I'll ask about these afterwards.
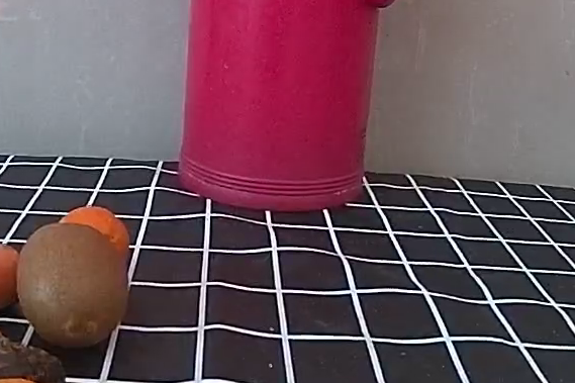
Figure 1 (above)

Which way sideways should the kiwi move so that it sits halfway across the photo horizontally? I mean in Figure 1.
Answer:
right
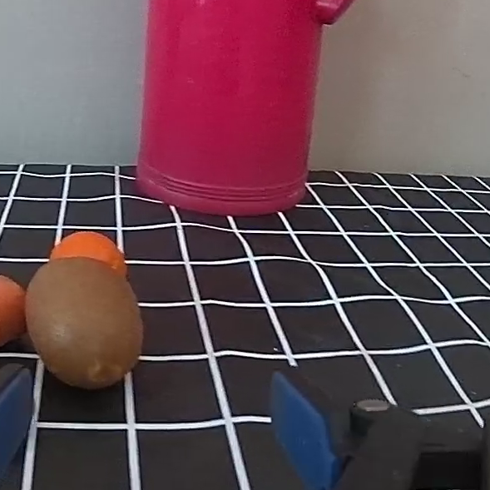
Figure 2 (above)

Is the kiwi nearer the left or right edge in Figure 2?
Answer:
left
